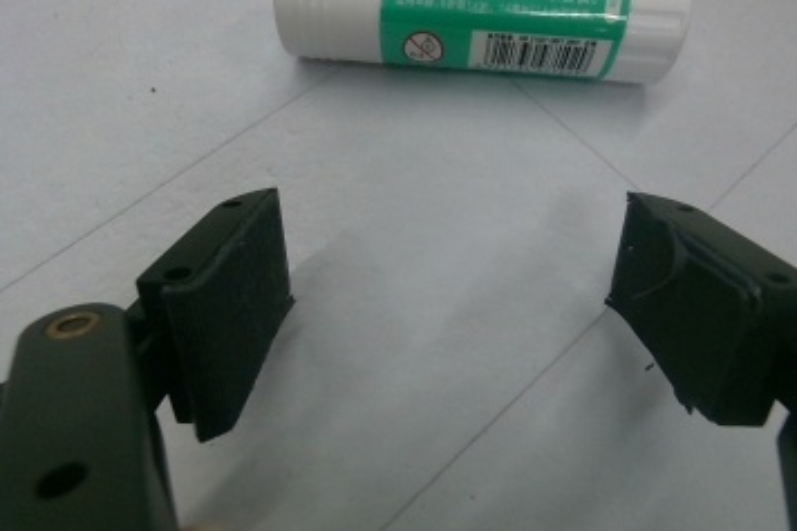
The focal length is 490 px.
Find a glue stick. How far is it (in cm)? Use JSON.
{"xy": [592, 39], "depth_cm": 11.3}
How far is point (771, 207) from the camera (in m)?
0.12
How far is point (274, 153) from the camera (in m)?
0.12
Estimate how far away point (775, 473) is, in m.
0.10
